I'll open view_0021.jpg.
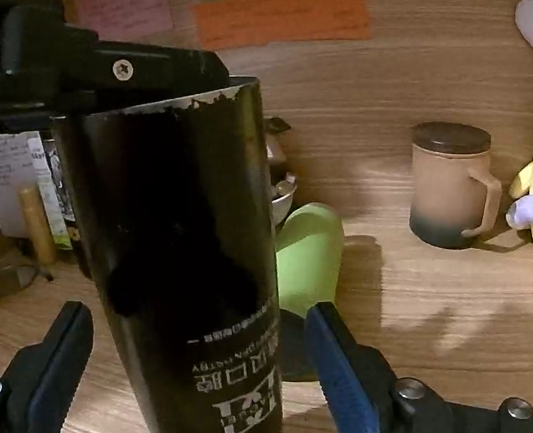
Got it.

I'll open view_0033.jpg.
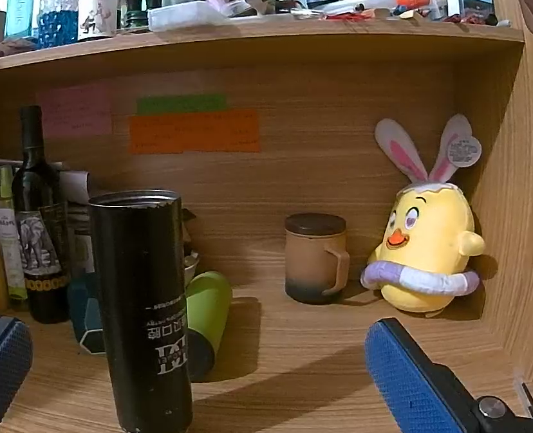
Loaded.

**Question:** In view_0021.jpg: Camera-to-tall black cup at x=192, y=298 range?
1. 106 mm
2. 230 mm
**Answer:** 1

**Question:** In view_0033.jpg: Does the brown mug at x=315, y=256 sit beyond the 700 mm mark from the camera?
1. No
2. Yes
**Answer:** 1

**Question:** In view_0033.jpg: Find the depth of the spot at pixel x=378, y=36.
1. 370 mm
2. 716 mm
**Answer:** 1

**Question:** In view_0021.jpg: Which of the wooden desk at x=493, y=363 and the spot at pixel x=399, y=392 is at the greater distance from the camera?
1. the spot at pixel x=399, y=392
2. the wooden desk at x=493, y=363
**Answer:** 2

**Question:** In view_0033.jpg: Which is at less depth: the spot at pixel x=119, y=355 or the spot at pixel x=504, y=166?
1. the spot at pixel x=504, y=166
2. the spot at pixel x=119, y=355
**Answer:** 2

